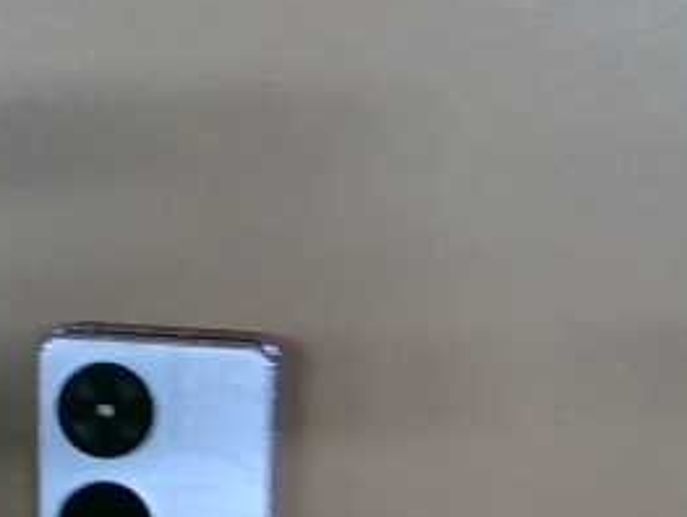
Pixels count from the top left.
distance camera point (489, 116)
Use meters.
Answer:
About 0.313 meters
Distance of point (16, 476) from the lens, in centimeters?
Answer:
About 34.4 centimeters
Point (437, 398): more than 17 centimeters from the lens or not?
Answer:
Yes
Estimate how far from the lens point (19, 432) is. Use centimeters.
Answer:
About 34.1 centimeters
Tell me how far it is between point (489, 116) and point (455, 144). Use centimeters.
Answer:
About 1.4 centimeters
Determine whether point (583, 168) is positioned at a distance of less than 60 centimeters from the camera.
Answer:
Yes
